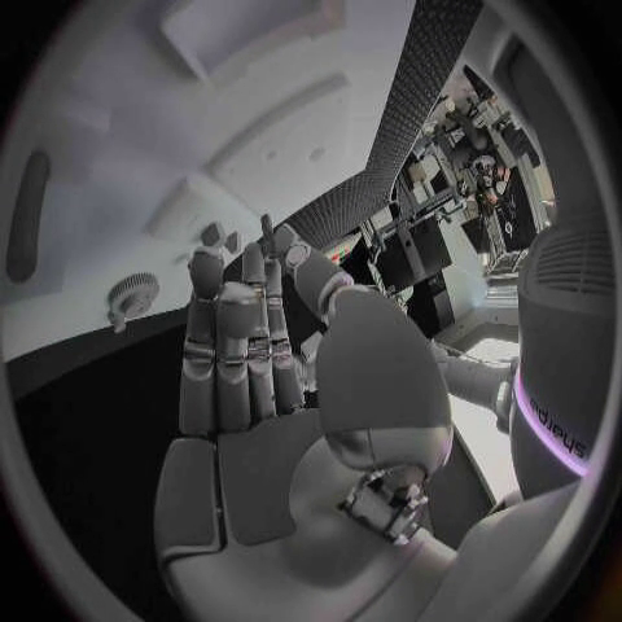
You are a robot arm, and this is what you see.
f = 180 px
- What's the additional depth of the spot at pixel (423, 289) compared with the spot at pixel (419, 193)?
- It's 789 millimetres deeper.
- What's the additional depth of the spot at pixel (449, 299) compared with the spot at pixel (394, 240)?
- It's 1790 millimetres deeper.
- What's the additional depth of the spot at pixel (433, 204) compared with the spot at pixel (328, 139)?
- It's 755 millimetres deeper.
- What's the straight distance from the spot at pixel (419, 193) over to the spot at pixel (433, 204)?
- It's about 1961 millimetres.
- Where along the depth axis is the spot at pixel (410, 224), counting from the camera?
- Close to 1029 millimetres.
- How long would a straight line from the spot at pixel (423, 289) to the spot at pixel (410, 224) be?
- ~2604 millimetres
